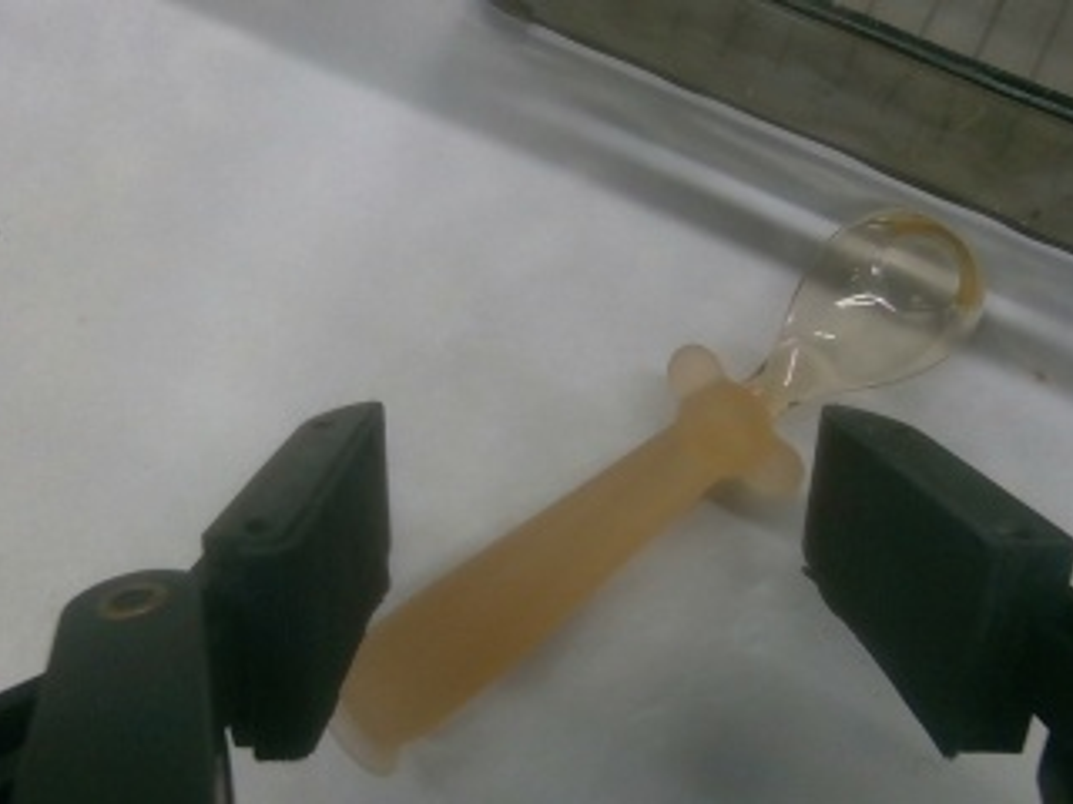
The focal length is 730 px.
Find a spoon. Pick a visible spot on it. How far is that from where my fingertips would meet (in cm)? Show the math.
Where the fingertips would meet: pixel (589, 444), depth ≈ 11.2 cm
Spoon: pixel (886, 306), depth ≈ 12.5 cm
Ahead = object depth - fingertip depth = 12.5 - 11.2 = 1.3 cm
Right of the fingertips ≈ 5.2 cm
Down from the fingertips ≈ -2.3 cm
Straight-line distance = sqrt(ahead^2 + right^2 + down^2) = sqrt(1.3^2 + 5.2^2 + (-2.3)^2) = 5.8 cm
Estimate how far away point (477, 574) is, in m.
0.115
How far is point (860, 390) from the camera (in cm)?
12.3
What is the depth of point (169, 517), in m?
0.129
